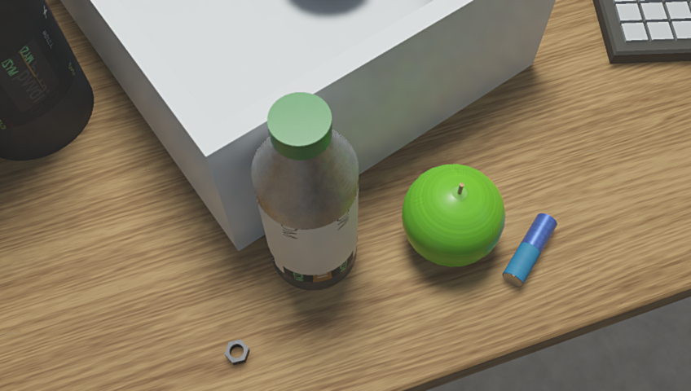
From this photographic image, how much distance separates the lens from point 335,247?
0.403 meters

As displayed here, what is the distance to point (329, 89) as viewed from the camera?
0.384 m

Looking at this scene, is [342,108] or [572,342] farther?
[572,342]

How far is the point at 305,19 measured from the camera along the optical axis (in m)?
0.554

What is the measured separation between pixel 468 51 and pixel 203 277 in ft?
0.729

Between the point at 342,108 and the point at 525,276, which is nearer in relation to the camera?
the point at 342,108

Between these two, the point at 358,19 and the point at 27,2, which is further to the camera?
the point at 358,19

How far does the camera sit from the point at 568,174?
0.491 m

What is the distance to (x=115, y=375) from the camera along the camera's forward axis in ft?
1.404

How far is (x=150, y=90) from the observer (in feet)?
1.322

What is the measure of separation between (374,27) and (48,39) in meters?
0.235

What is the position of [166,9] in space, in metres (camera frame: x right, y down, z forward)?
(-0.140, -0.146, 0.559)

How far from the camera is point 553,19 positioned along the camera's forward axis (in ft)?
1.825

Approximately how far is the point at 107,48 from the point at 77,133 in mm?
72

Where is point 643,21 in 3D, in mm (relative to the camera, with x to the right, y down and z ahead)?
(224, -131, 537)

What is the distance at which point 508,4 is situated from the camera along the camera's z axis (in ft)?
1.440
